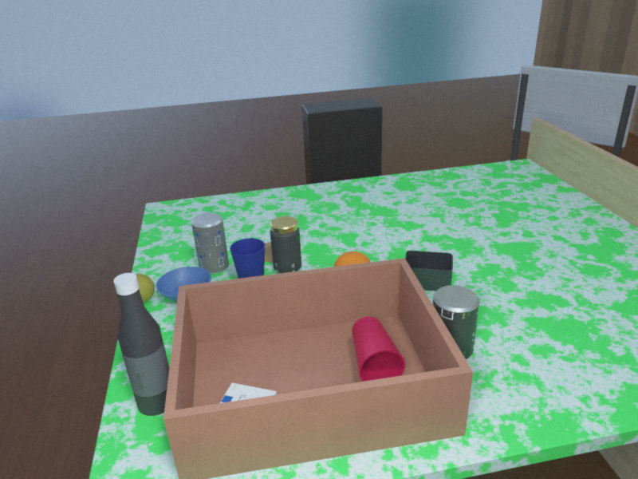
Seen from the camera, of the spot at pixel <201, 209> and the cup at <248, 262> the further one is the spot at pixel <201, 209>.
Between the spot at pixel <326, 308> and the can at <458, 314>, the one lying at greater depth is the spot at pixel <326, 308>.
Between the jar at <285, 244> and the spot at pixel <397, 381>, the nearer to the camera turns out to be the spot at pixel <397, 381>.
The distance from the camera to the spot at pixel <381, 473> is seven hundred nineteen millimetres.
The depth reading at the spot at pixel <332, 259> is one thousand two hundred nine millimetres.
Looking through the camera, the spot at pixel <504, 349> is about nine hundred twenty-two millimetres away.
